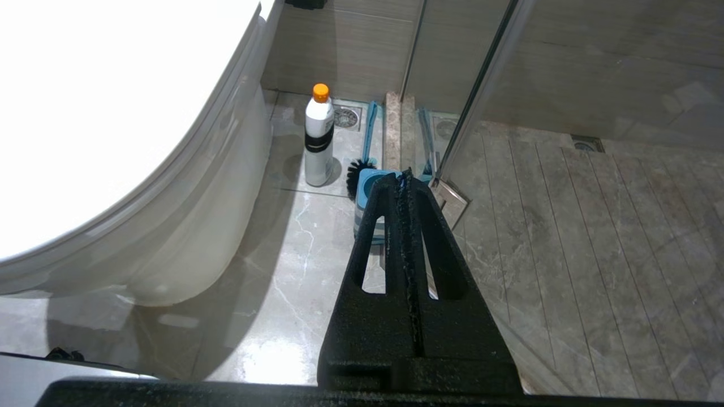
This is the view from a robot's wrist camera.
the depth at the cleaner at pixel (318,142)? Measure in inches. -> 31.5 in
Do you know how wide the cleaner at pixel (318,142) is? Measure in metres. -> 0.063 m
